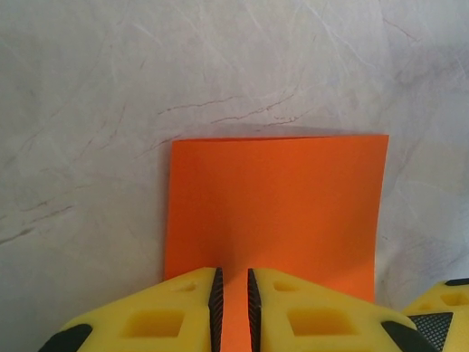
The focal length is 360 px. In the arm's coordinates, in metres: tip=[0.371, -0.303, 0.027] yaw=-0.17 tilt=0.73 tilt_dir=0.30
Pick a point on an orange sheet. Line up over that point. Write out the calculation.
Orange sheet: pixel (288, 204)
Spot straight below the gripper: (225, 279)
Gap right in the image ≈ 0.024 m
Gap up in the image ≈ 0.016 m
Image right, in the arm's axes = (cos(yaw), sin(yaw)) = (cos(-0.17), sin(-0.17)) = (0.986, -0.169)
Image up, in the arm's axes = (-sin(yaw), cos(yaw)) = (0.169, 0.986)
Move = gap right * image right + gap up * image up = 0.024 * (0.986, -0.169) + 0.016 * (0.169, 0.986) = (0.026, 0.012) m
New position = tip + move = (0.371, -0.303) + (0.026, 0.012) = (0.397, -0.291) m
Length of the move = sqrt(0.026^2 + 0.012^2) = 0.029 m
Lined up before the move (within 0.02 m)? 0.029 >= 0.02, so no
